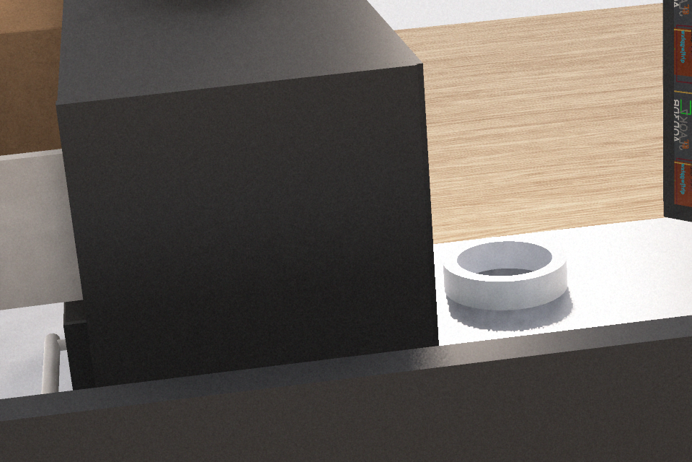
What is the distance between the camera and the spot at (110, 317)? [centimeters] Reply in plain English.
72.6 centimetres.
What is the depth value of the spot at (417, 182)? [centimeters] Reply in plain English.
Its depth is about 72.8 centimetres.
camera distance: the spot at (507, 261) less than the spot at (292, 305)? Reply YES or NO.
NO
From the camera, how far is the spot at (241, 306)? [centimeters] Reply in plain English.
About 73.5 centimetres.
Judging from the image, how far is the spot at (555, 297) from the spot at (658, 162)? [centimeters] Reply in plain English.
Estimated: 293.8 centimetres.
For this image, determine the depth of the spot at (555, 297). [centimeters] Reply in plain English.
Somewhere near 121.5 centimetres.
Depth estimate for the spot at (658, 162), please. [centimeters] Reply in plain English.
407.0 centimetres.
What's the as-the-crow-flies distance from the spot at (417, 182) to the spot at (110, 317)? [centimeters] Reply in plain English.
Looks like 15.7 centimetres.
